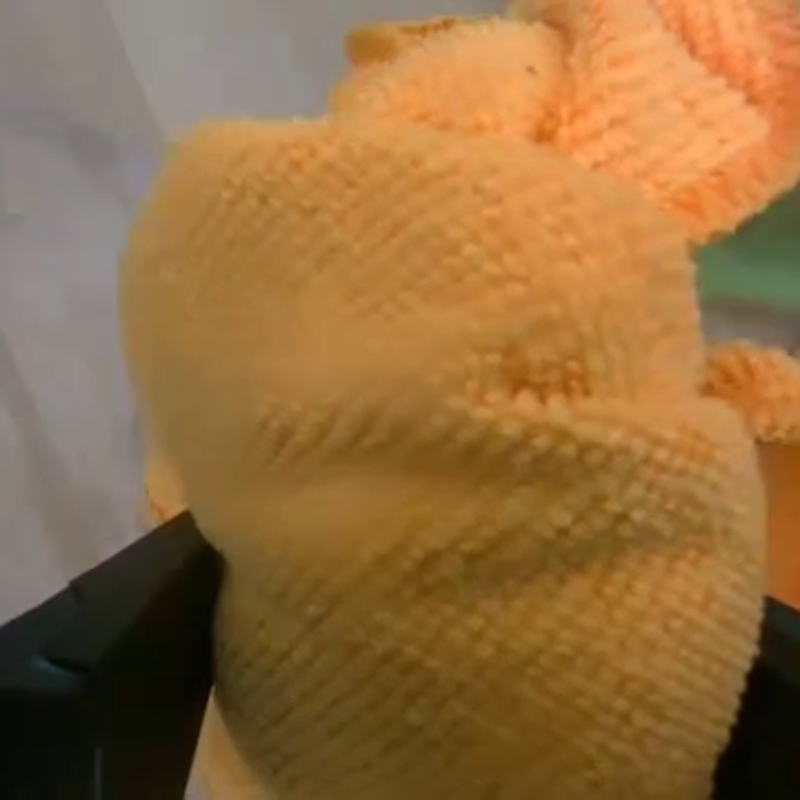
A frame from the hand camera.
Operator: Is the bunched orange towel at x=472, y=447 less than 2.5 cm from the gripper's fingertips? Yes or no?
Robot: no
